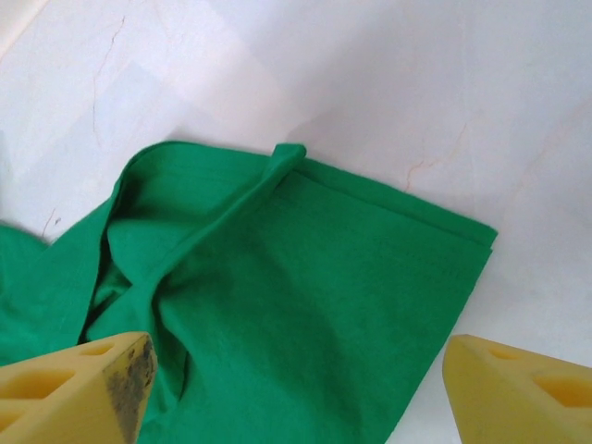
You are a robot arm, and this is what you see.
(1) Please report the distance between the lens and the spot at 272,214.
Solution: around 19.4 cm
(2) Which object has the greater depth, the spot at 262,82 or the spot at 275,269?
Solution: the spot at 262,82
(3) What distance separates the spot at 275,269 from the spot at 315,40?
Solution: around 13.3 cm
(4) In the actual world, the spot at 210,42 is how far from the spot at 74,209?
Solution: around 15.9 cm
(5) Depth check: is the spot at 315,40 in front of the spot at 74,209 from the camera's point of view? Reply YES or NO.
Solution: YES
(6) Guess how far the spot at 288,198 is from the lens.
Solution: around 19.3 cm
